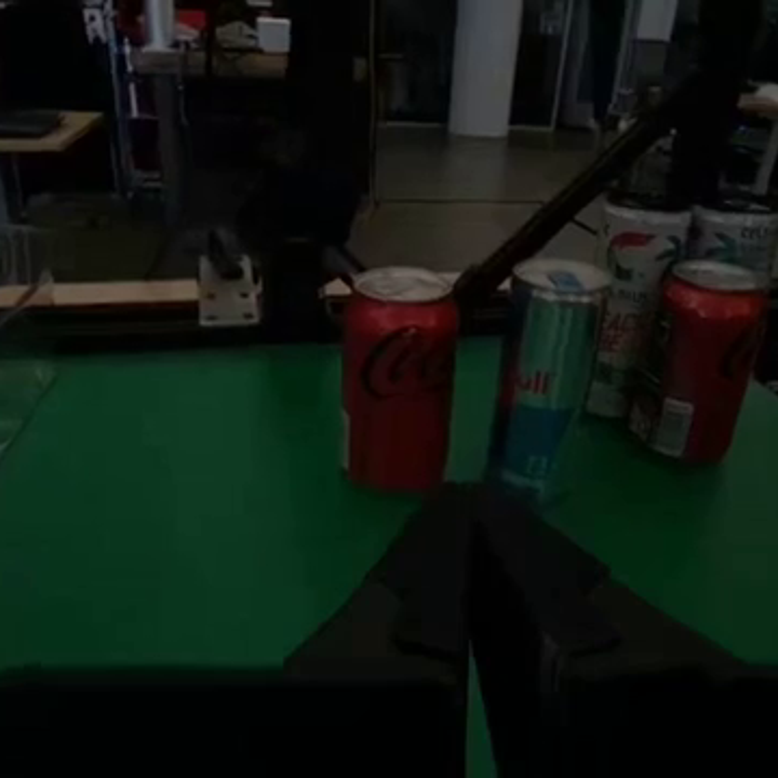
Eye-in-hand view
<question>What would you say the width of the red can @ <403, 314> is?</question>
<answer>Around 6 centimetres</answer>
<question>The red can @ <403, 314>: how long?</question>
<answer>Around 13 centimetres</answer>
